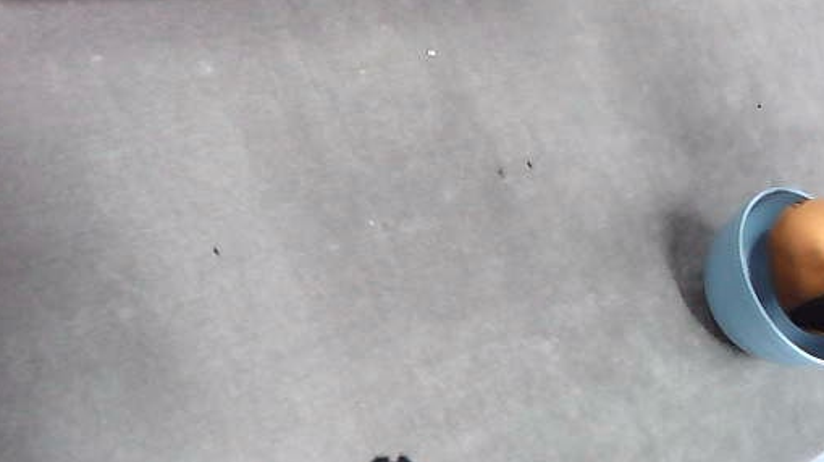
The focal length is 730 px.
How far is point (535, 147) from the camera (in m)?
0.48
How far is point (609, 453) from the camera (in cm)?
43.3
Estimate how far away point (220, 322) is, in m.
0.36
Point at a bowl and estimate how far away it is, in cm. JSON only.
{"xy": [750, 315], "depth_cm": 44.7}
